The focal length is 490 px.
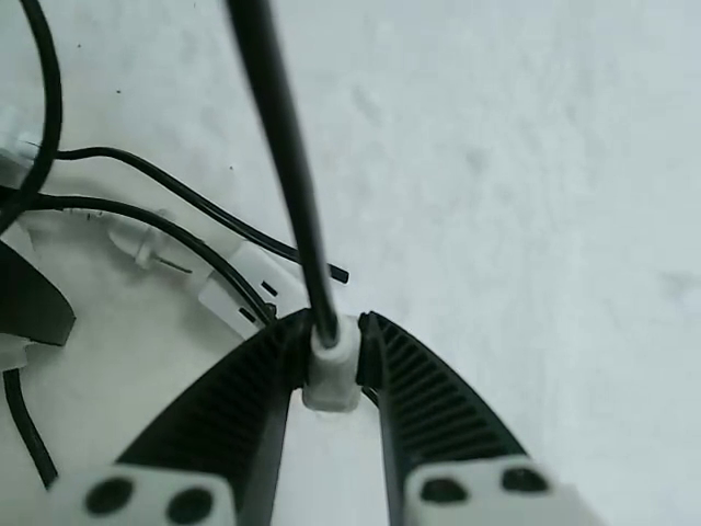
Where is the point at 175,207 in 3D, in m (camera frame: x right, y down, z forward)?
(-0.074, -0.022, 0.196)

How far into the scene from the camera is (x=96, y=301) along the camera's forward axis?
7.66 inches

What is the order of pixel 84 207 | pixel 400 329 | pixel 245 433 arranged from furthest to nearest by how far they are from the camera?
pixel 84 207, pixel 400 329, pixel 245 433

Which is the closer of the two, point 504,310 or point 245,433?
point 245,433

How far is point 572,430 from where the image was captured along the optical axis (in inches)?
7.61

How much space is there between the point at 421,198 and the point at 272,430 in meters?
0.124

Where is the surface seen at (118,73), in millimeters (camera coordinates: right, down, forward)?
(-97, -76, 199)

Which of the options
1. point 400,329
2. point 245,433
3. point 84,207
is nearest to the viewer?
point 245,433

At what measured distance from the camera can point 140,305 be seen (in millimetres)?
195

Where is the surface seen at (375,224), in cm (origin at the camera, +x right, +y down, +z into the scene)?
(0.5, -1.6, 19.7)

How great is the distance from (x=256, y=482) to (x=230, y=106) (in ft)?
0.514

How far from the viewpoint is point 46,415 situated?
191mm

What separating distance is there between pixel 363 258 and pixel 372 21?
0.097 meters

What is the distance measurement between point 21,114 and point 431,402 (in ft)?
0.655

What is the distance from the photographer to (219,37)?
201 millimetres

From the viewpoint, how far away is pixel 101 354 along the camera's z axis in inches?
7.61

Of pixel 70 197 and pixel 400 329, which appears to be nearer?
pixel 400 329

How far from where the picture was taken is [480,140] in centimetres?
20.0

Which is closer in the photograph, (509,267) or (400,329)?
(400,329)

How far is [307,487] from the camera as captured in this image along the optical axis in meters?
0.192

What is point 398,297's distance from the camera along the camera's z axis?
0.196m

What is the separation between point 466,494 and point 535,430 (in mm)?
133

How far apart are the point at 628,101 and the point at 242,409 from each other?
7.64 inches
